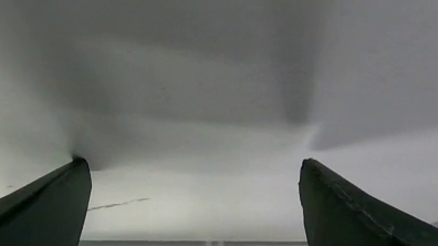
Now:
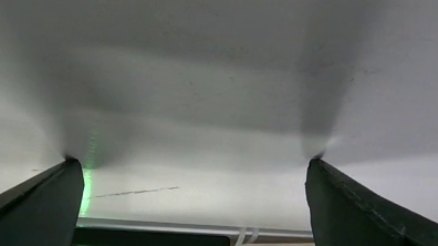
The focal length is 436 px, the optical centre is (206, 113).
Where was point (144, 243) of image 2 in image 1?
out of view
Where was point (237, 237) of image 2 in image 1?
out of view
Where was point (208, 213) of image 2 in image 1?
[176, 227]
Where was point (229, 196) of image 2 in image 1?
[196, 207]
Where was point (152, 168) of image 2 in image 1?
[124, 179]
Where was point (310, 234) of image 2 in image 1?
[273, 245]
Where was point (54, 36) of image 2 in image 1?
[48, 47]
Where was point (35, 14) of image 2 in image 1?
[34, 28]
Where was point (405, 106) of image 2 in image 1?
[348, 106]
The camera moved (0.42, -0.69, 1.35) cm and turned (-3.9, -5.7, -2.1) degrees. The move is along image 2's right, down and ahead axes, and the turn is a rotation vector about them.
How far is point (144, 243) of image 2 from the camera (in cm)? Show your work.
In image 1: out of view, so can't triangulate
Depth ≈ 27.7 cm
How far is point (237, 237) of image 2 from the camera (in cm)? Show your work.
In image 1: out of view, so can't triangulate
Depth ≈ 29.4 cm
